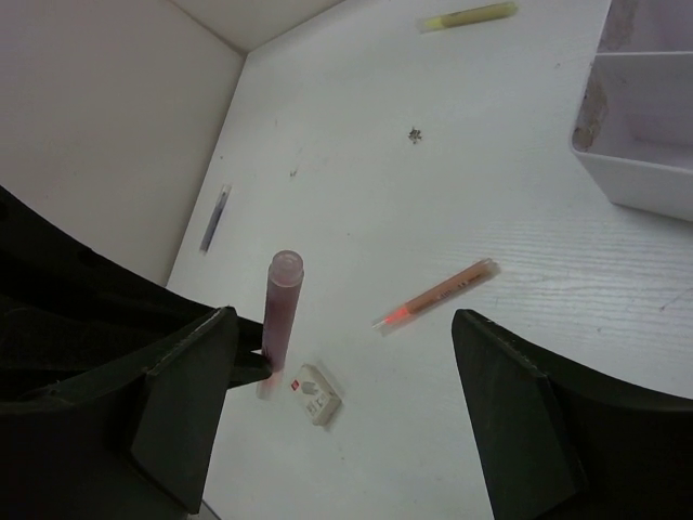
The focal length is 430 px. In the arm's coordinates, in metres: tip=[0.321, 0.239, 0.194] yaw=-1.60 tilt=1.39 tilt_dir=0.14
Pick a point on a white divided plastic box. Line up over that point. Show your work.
White divided plastic box: at (639, 173)
Spot straight below the gripper: (546, 389)
Error right in the image ~ 0.089 m
Error up in the image ~ 0.092 m
Image right, in the arm's axes = (cos(yaw), sin(yaw)) = (cos(-1.60), sin(-1.60)) = (-0.029, -1.000)
Image up, in the arm's axes = (-sin(yaw), cos(yaw)) = (1.000, -0.029)
Move = error right * image right + error up * image up = 0.089 * (-0.029, -1.000) + 0.092 * (1.000, -0.029) = (0.089, -0.092) m
Target = tip + move = (0.321, 0.239) + (0.089, -0.092) = (0.410, 0.147) m
Length of the move = sqrt(0.089**2 + (-0.092)**2) = 0.128 m
Lined up already (within 0.02 m)? 0.128 >= 0.02, so no
